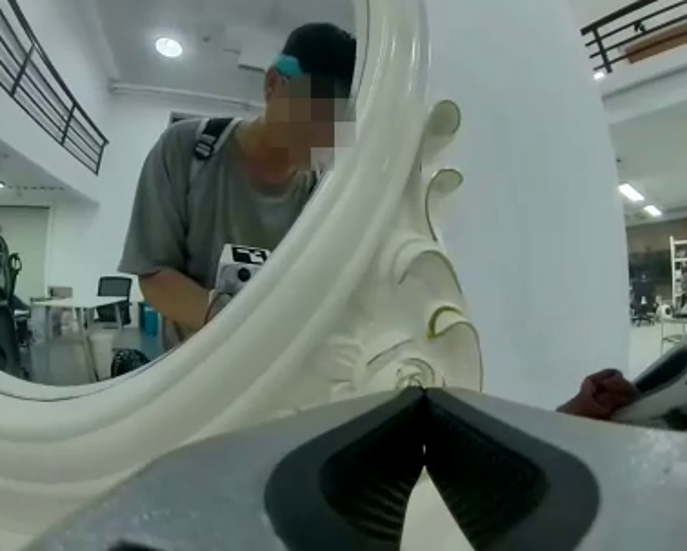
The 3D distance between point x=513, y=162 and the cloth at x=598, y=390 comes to 252 mm.
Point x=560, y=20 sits 404 mm from the camera.
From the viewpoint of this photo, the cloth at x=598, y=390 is 158 mm away.
